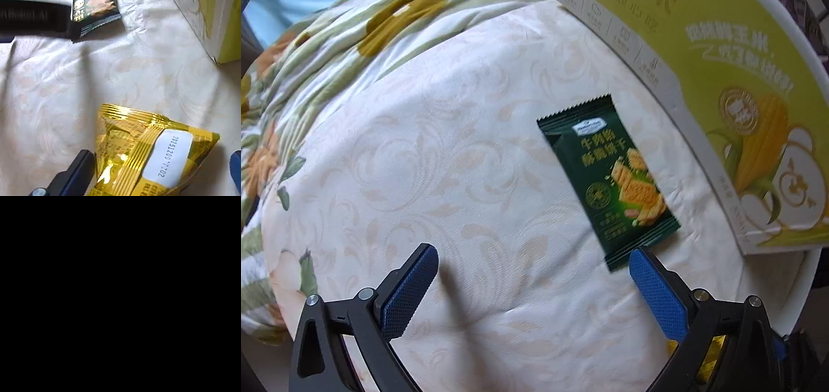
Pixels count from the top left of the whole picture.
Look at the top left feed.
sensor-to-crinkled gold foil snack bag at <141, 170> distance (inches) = 3.8
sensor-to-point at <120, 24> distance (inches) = 7.1
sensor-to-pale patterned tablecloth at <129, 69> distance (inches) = 6.4
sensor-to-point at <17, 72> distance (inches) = 8.0
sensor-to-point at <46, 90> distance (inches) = 7.2
